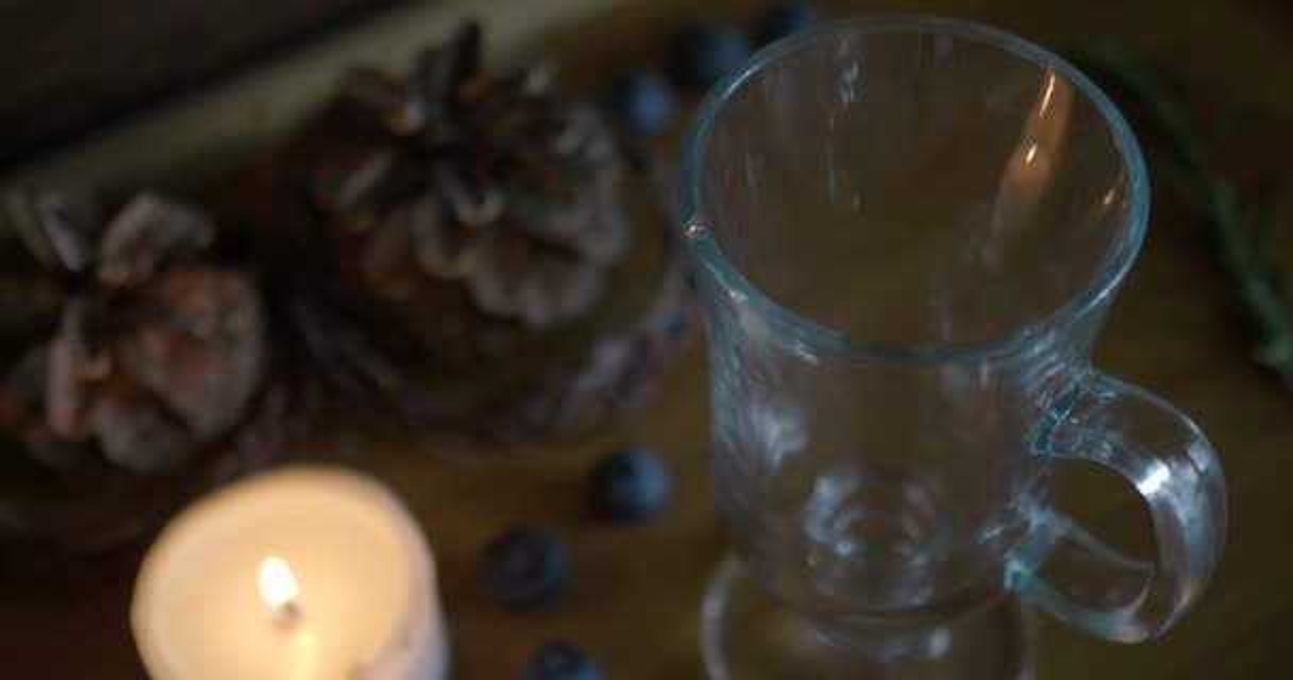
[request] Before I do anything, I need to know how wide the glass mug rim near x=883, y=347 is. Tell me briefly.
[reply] Best guess: 0.073 metres.
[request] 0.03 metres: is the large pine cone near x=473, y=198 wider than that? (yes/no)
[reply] yes
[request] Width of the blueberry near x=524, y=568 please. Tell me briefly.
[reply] roughly 0.016 metres
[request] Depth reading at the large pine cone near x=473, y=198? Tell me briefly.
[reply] Looks like 0.449 metres.
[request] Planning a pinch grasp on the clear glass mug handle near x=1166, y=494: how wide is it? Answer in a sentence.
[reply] My estimate is 0.030 metres.
